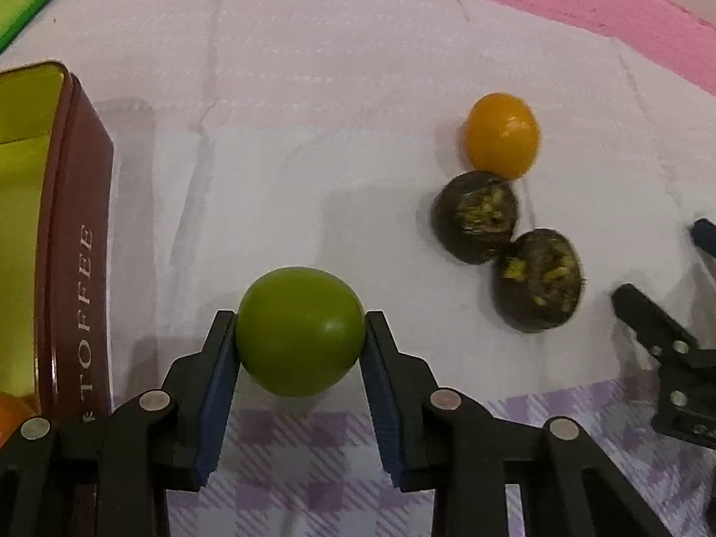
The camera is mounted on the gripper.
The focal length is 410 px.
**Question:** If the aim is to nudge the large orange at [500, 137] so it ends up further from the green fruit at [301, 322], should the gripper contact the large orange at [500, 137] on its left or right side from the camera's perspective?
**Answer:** left

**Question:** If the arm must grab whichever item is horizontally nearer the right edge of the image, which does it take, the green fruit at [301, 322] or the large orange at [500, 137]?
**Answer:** the large orange

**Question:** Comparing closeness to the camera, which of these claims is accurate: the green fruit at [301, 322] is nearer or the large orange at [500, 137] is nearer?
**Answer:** the green fruit is nearer

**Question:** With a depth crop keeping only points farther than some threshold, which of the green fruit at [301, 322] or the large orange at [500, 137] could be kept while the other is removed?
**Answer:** the large orange

